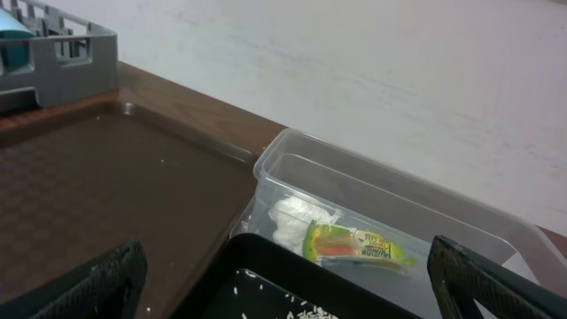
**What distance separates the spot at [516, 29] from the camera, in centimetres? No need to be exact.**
45 centimetres.

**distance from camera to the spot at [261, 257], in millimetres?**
278 millimetres.

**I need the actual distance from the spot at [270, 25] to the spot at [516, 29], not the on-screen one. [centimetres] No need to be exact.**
41 centimetres.

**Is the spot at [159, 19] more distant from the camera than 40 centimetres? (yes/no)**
Yes.

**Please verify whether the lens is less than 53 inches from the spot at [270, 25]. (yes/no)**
Yes.

